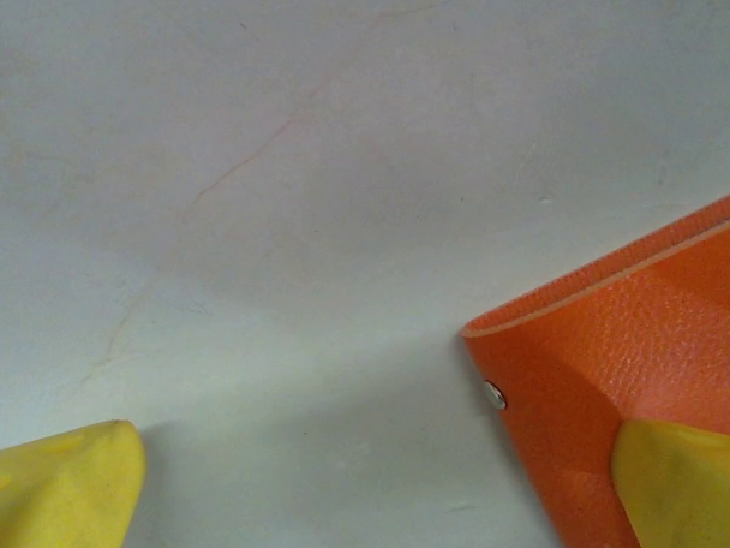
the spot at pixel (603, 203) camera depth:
9.5 cm.
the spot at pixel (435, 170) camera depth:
9.4 cm.
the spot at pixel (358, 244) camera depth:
9.7 cm.
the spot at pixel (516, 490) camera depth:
10.5 cm.
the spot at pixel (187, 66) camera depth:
9.2 cm.
